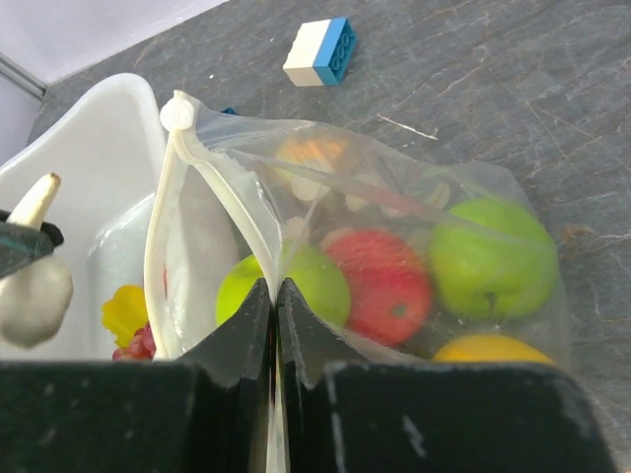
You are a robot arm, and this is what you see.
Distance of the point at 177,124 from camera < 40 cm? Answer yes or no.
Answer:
Yes
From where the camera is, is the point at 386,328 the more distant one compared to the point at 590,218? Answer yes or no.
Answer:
No
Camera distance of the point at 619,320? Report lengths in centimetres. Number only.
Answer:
28.3
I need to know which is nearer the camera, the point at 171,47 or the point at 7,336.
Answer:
point at 7,336
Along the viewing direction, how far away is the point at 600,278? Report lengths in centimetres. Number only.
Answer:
29.6
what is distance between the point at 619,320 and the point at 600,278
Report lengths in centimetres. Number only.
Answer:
2.9
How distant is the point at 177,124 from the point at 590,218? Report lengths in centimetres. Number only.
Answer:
28.3
